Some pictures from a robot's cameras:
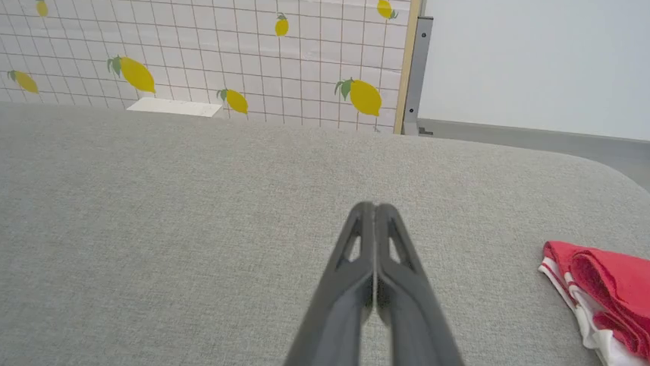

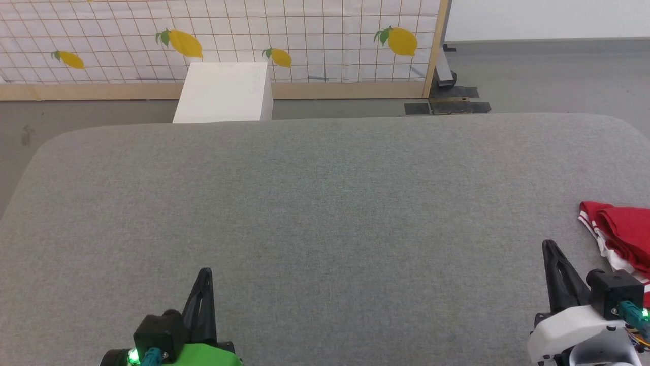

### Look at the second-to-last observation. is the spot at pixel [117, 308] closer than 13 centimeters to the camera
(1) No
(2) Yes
1

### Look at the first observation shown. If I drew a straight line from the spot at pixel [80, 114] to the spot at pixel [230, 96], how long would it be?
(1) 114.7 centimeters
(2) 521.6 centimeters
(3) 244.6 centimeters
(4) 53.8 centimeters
4

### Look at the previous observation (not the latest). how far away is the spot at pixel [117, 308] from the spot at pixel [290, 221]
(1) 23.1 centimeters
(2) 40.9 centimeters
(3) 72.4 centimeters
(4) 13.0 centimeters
4

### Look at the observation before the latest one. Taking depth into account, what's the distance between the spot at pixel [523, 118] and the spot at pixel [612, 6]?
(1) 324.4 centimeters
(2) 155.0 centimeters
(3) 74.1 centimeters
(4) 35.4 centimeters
4

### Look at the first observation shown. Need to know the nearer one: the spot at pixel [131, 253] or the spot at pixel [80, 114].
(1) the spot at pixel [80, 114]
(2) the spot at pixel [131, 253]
2

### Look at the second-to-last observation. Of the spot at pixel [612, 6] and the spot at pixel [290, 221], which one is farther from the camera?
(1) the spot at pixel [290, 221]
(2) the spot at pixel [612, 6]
2

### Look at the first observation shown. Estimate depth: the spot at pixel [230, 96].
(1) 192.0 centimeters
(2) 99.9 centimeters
2

